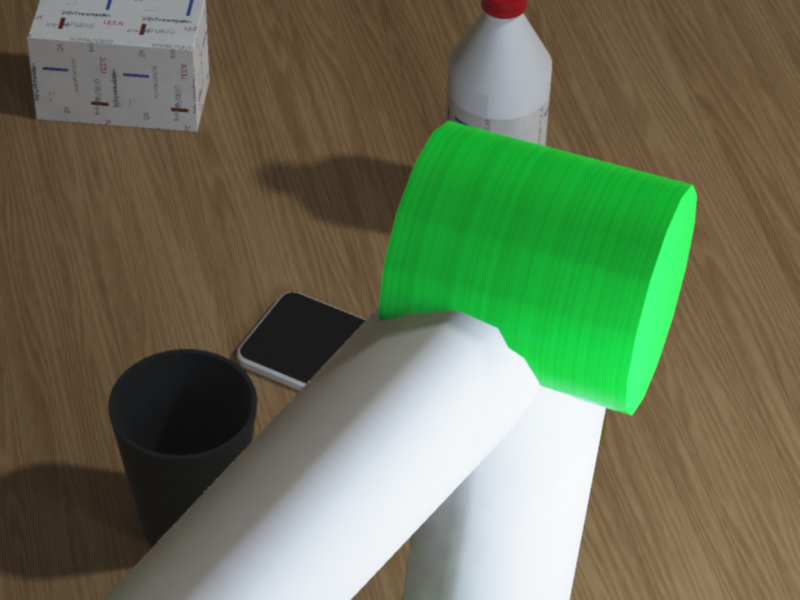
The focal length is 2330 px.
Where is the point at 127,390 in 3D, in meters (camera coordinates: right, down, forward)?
(-0.163, 0.054, 1.393)

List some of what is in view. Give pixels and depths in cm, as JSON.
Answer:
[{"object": "box", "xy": [120, 62], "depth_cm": 166.7}]

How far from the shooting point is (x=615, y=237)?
3.227ft

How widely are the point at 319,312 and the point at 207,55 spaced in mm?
262

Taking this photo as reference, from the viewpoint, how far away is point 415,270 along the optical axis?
1.000 meters

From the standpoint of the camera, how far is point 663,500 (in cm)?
147.0

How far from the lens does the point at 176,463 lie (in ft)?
4.415

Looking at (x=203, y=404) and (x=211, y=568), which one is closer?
(x=211, y=568)

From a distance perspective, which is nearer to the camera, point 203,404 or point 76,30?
point 203,404

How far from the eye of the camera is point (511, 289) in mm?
990

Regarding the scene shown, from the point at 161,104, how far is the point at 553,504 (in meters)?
0.713

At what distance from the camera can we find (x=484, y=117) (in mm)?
1541

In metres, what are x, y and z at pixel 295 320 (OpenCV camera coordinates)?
(-0.070, 0.014, 1.563)

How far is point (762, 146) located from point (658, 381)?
0.255m

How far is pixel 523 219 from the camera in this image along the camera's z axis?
0.992 m

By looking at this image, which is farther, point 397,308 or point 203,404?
point 203,404

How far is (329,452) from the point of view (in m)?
1.005

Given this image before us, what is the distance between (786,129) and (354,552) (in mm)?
808
